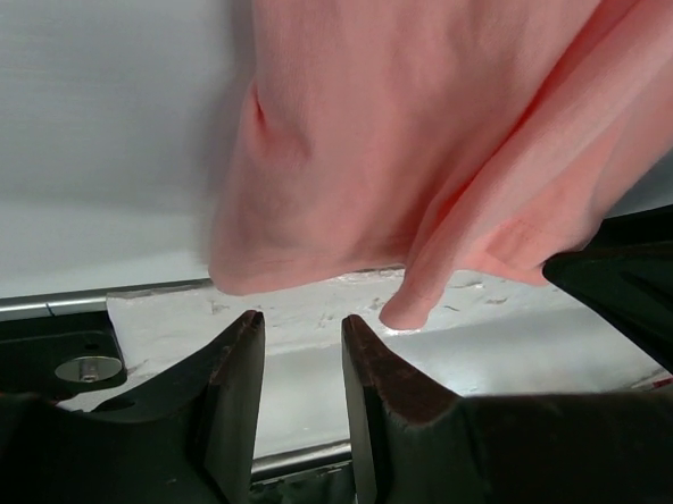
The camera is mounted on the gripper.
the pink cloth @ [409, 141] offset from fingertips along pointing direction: 0.044 m
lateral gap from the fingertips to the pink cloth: right by 0.035 m
